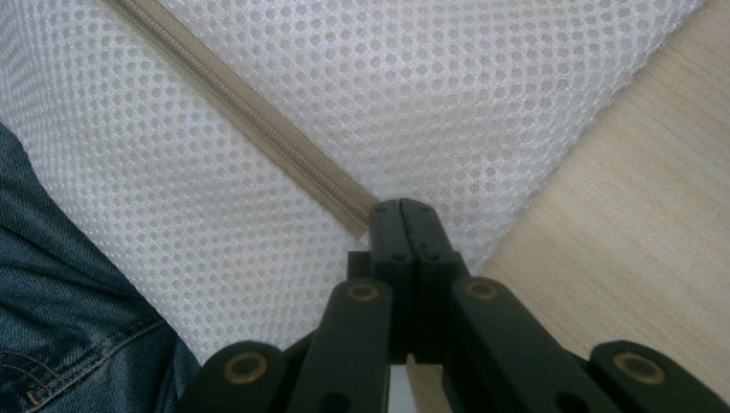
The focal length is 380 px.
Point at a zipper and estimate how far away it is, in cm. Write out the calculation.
Pixel: (248, 110)
Edges: (232, 120), (257, 93)
Span in the image = √((257 − 232)² + (120 − 93)²) = 37 px
True span ≈ 1.2 cm
Distance from the camera = focal length × true span / span in the image = 380 × 1.2 / 37 = 12.3 cm
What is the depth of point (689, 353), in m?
0.096
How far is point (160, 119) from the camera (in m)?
0.121
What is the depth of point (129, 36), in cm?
12.2
